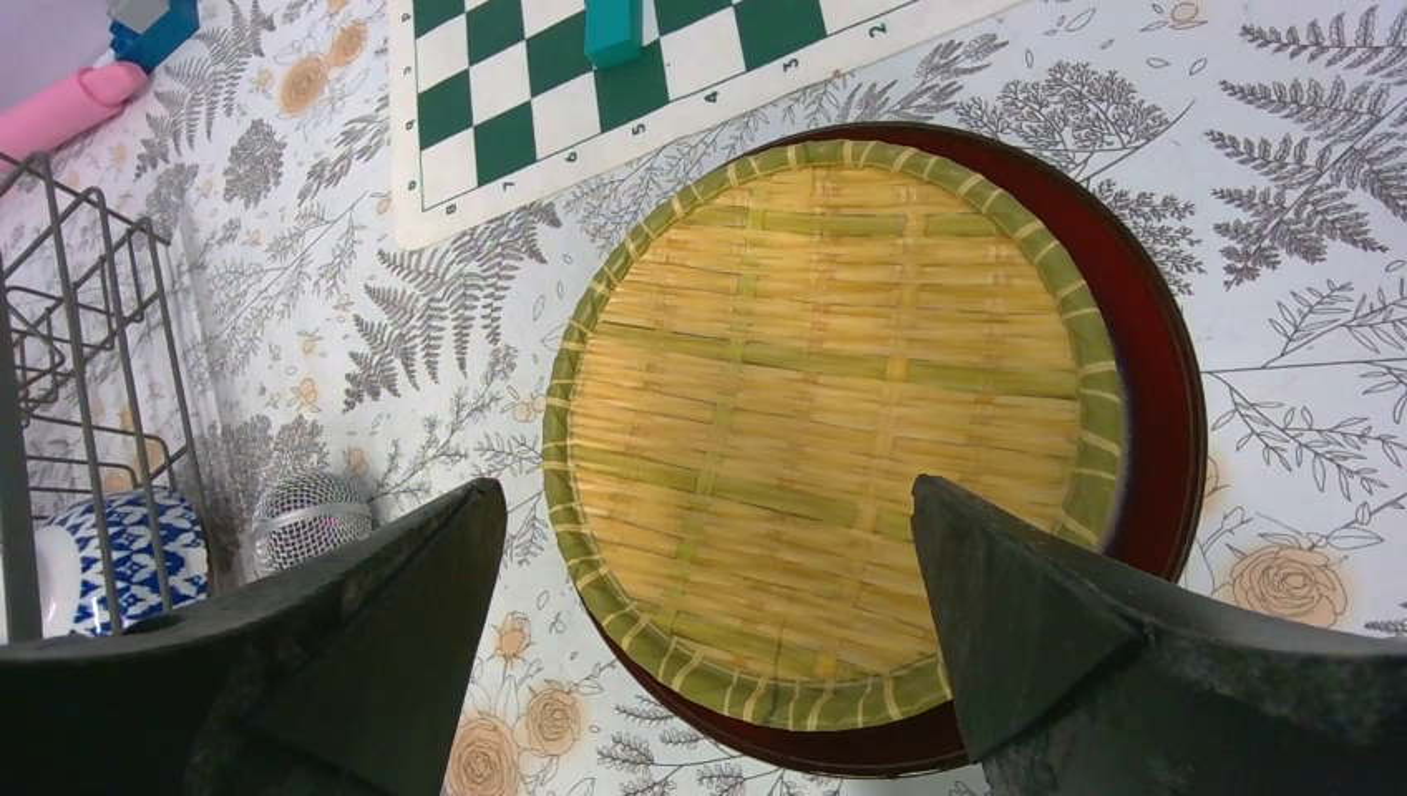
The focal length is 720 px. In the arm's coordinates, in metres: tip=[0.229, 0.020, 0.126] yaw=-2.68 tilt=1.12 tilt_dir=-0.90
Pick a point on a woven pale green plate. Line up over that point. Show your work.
Woven pale green plate: at (832, 417)
Where the gripper would land: (814, 513)
Gap right in the picture ≈ 0.006 m
Gap up in the picture ≈ 0.030 m
Picture right, in the arm's axes = (cos(yaw), sin(yaw)) = (cos(-2.68), sin(-2.68)) = (-0.895, -0.445)
Picture up, in the arm's axes = (-sin(yaw), cos(yaw)) = (0.445, -0.895)
Move = gap right * picture right + gap up * picture up = 0.006 * (-0.895, -0.445) + 0.030 * (0.445, -0.895) = (0.008, -0.030) m
New position = tip + move = (0.229, 0.020) + (0.008, -0.030) = (0.237, -0.010) m
Distance to move = sqrt(0.008^2 + (-0.030)^2) = 0.031 m
Lined up before the move (within 0.02 m)? 0.031 >= 0.02, so no
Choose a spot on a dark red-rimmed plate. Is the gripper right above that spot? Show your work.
Dark red-rimmed plate: at (1162, 417)
Where the gripper would land: (814, 513)
Gap right in the picture ≈ 0.096 m
Gap up in the picture ≈ 0.023 m
Picture right, in the arm's axes = (cos(yaw), sin(yaw)) = (cos(-2.68), sin(-2.68)) = (-0.895, -0.445)
Picture up, in the arm's axes = (-sin(yaw), cos(yaw)) = (0.445, -0.895)
Move = gap right * picture right + gap up * picture up = 0.096 * (-0.895, -0.445) + 0.023 * (0.445, -0.895) = (-0.076, -0.063) m
New position = tip + move = (0.229, 0.020) + (-0.076, -0.063) = (0.153, -0.043) m
Distance to move = sqrt((-0.076)^2 + (-0.063)^2) = 0.099 m
Lined up (within 0.02 m)? 0.099 >= 0.02, so no
